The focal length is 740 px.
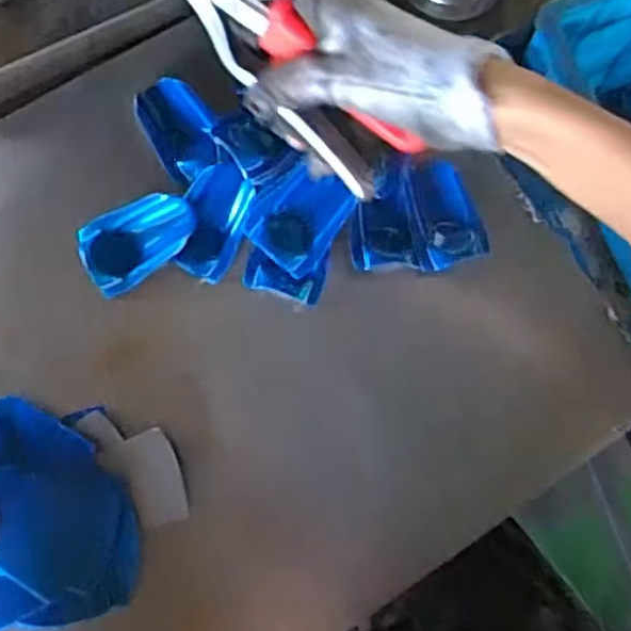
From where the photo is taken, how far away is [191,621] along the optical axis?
15.37 inches

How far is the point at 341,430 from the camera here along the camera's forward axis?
1.384ft

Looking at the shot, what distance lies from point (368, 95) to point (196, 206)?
151 mm

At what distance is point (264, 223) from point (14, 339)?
0.152 m

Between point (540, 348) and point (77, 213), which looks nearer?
point (77, 213)

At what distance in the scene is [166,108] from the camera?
0.431m

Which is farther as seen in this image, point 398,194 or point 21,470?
point 398,194

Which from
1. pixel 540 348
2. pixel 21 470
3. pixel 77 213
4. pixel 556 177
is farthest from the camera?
pixel 540 348

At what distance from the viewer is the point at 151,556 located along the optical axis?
15.48 inches

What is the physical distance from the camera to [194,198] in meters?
0.421

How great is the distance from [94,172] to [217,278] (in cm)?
9.9

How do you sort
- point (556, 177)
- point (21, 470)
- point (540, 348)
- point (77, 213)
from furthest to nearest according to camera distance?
point (540, 348)
point (77, 213)
point (21, 470)
point (556, 177)

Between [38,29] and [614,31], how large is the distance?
0.391 meters

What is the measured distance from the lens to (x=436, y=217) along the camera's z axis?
0.432m

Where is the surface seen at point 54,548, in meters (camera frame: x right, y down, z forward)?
(-0.130, 0.115, 0.379)

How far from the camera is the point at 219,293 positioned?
0.423 meters

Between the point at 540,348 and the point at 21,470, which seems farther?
the point at 540,348

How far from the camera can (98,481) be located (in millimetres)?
388

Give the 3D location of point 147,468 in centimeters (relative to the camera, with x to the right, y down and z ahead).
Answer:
(-8.8, 7.9, 39.4)

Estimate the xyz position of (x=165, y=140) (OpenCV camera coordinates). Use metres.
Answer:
(-0.088, -0.103, 0.428)

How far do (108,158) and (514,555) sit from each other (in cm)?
38.1

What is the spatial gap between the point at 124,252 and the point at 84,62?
0.126 metres

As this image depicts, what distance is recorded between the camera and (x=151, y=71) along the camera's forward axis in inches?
17.49
